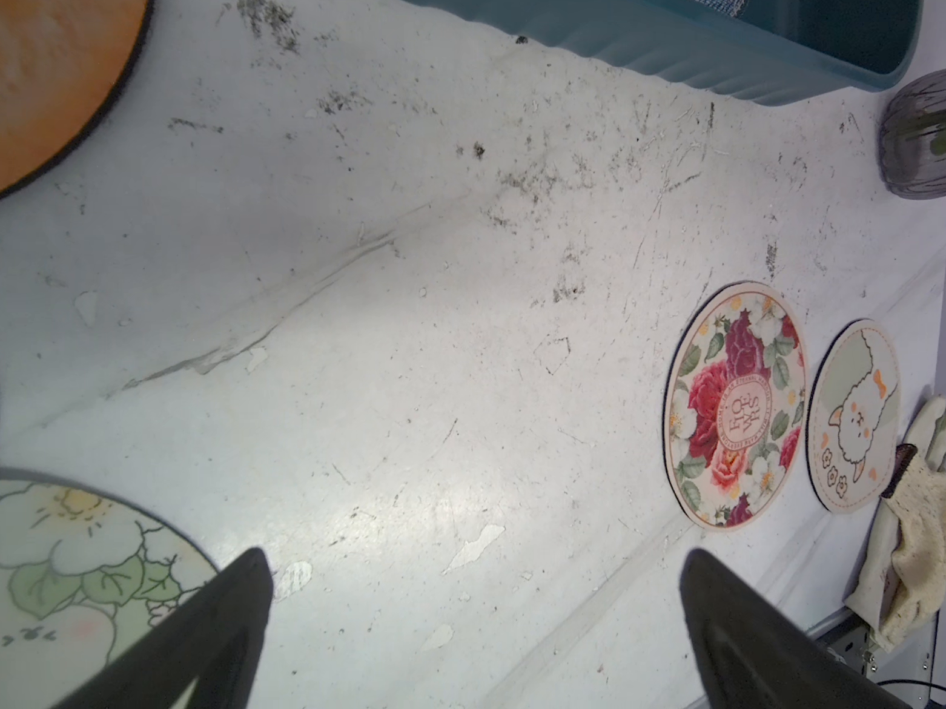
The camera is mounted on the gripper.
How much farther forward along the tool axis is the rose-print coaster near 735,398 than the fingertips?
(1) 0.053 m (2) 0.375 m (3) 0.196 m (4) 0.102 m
3
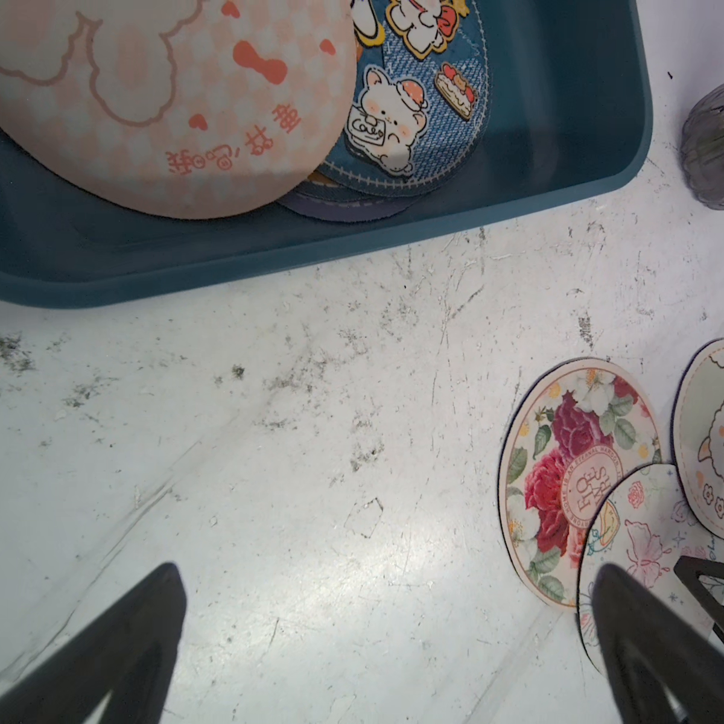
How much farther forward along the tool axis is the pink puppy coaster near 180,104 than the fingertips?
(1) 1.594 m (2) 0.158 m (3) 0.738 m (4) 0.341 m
2
